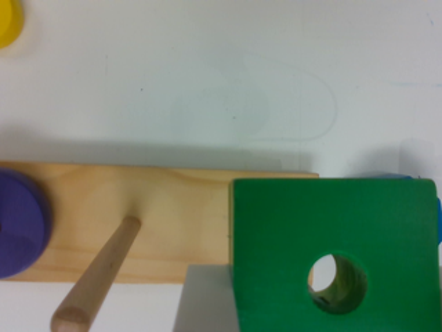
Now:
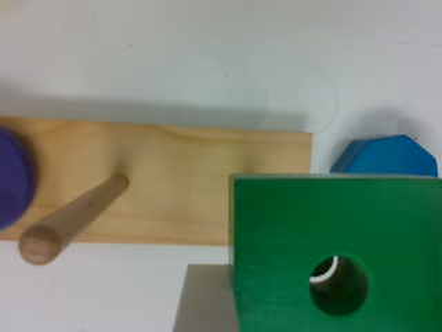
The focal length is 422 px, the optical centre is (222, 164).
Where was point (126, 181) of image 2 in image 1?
[139, 224]
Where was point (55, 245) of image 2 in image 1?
[85, 326]
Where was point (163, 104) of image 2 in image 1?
[174, 146]
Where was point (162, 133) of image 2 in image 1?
[173, 176]
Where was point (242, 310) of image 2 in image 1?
moved
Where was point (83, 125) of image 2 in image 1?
[97, 169]
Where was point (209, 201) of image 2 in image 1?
[219, 241]
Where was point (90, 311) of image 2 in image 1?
out of view
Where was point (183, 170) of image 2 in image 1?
[193, 212]
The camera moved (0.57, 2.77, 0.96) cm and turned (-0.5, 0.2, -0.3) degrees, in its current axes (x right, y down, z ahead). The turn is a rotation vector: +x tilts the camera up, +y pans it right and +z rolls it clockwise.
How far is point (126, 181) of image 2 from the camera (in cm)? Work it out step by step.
Same point in image 1: (139, 224)
Lens distortion: small
Corrected for the turn = (139, 224) rotated by (0.5, -0.2, 0.3) degrees = (137, 220)
Parallax in y = 220 − 181 = 39 px
Pixels from centre = 220 − 164 = 56 px
Depth = (focal length × move down − pixels from centre × move ahead) / parallax = (422 × 2.77 − 56 × 0.96) / 39 = (1168.94 − 53.76) / 39 = 1115.18 / 39 = 28.6 cm
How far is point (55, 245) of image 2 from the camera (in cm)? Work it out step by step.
Same point in image 1: (85, 326)
Lens distortion: small
Corrected for the turn = (85, 326) rotated by (0.5, -0.2, 0.3) degrees = (83, 321)
Parallax in y = 321 − 245 = 76 px
Pixels from centre = 321 − 164 = 157 px
Depth = (focal length × move down − pixels from centre × move ahead) / parallax = (422 × 2.77 − 157 × 0.96) / 76 = (1168.94 − 150.72) / 76 = 1018.22 / 76 = 13.4 cm
